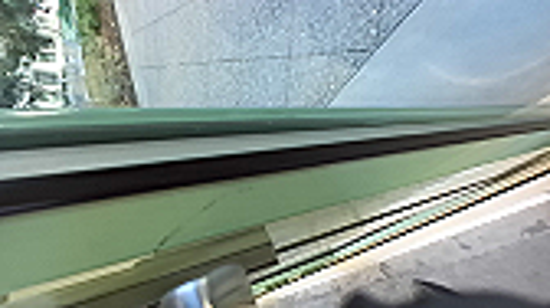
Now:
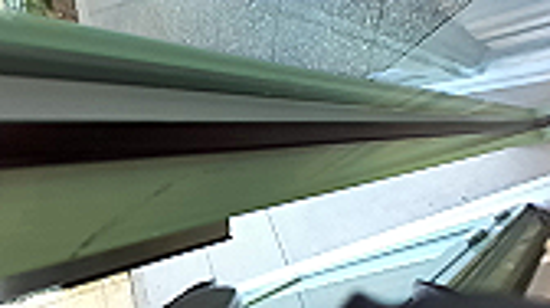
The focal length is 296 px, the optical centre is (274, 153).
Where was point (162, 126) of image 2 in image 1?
moved
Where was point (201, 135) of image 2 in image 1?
moved
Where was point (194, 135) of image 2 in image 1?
moved
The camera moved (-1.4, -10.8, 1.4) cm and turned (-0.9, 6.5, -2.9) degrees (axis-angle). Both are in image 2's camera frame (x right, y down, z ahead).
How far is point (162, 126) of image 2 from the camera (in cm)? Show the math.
In image 1: it moved, so can't triangulate
Estimated depth ~ 12.5 cm
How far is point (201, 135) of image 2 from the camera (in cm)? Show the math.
In image 1: it moved, so can't triangulate
Estimated depth ~ 13.5 cm
